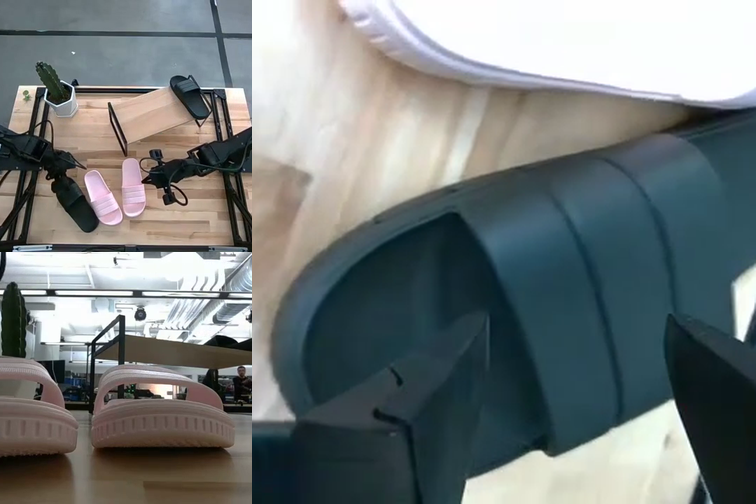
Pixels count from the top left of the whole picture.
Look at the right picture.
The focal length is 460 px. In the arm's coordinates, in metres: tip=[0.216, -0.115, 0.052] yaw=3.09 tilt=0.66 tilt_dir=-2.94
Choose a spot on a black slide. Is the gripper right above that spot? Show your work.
Black slide: at (556, 280)
Spot straight below the gripper: (483, 290)
Gap right in the image ≈ 0.018 m
Gap up in the image ≈ 0.004 m
Image right, in the arm's axes = (cos(yaw), sin(yaw)) = (cos(3.09), sin(3.09)) = (-0.999, 0.052)
Image up, in the arm's axes = (-sin(yaw), cos(yaw)) = (-0.052, -0.999)
Move = gap right · image right + gap up · image up = 0.018 · (-0.999, 0.052) + 0.004 · (-0.052, -0.999) = (-0.018, -0.003) m
Goal = tip + move = (0.216, -0.115) + (-0.018, -0.003) = (0.198, -0.118) m
Distance to move = √((-0.018)² + (-0.003)²) = 0.018 m
Lined up (within 0.02 m)? 0.018 < 0.02, so yes
